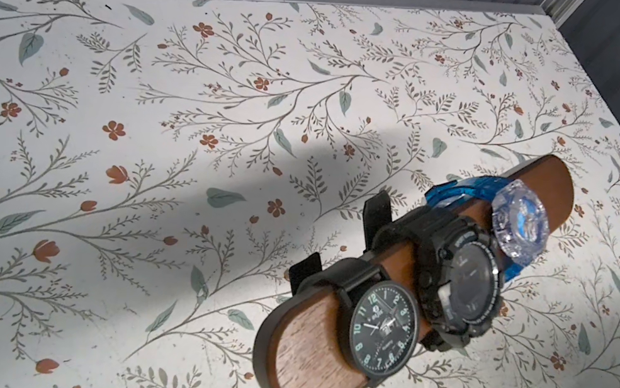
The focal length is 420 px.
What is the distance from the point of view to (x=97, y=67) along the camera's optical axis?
387 mm

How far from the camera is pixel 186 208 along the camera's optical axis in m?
0.348

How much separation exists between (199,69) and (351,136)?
6.18 inches

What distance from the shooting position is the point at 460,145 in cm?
50.0

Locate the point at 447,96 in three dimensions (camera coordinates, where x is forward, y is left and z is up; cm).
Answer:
(53.6, -17.3, 11.0)

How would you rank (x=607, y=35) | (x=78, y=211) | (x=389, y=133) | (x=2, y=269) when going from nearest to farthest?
(x=2, y=269)
(x=78, y=211)
(x=389, y=133)
(x=607, y=35)

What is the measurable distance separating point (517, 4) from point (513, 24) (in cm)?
6.3

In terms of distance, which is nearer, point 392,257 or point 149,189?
point 392,257

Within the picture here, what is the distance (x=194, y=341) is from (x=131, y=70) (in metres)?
0.231

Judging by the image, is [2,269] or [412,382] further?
[412,382]

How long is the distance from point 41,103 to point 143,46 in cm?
10.1

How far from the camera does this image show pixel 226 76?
43.0 centimetres

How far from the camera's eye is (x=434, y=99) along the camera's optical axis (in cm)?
52.4

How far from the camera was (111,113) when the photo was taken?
1.212ft

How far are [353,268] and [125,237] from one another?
0.207 meters

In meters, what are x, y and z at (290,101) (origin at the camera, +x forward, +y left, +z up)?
(0.442, 0.018, 0.084)

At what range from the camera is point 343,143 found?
0.439 meters

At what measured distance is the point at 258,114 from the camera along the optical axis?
0.420 m

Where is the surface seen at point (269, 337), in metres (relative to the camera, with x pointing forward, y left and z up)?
(0.162, 0.016, -0.053)

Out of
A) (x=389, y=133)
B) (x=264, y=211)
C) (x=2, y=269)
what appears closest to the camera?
(x=2, y=269)

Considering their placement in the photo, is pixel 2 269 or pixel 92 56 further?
pixel 92 56

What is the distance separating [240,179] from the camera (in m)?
0.377

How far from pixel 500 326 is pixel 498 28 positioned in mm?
454
